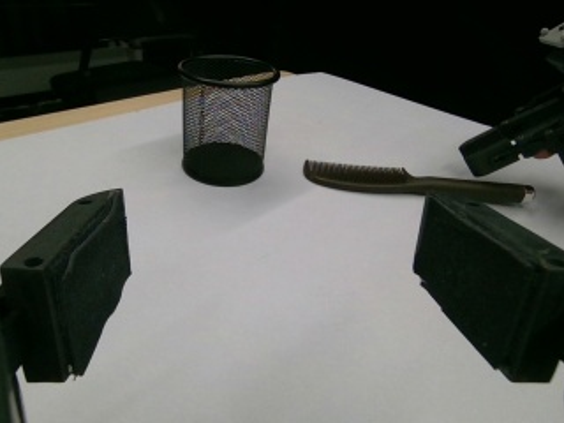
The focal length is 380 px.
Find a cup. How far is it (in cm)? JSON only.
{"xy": [214, 133], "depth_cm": 33.3}
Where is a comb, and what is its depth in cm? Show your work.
Position in the image: (374, 180)
Edge pixels: (303, 173), (535, 192)
Apparent span = √((535 − 303)² + (192 − 173)²) = 233 px
Physical span ≈ 22.8 cm
Distance = focal length × physical span / apparent span = 380 × 22.8 / 233 = 37.2 cm
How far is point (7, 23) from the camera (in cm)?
164.5
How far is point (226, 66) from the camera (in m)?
0.366
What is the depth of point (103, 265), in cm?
8.2
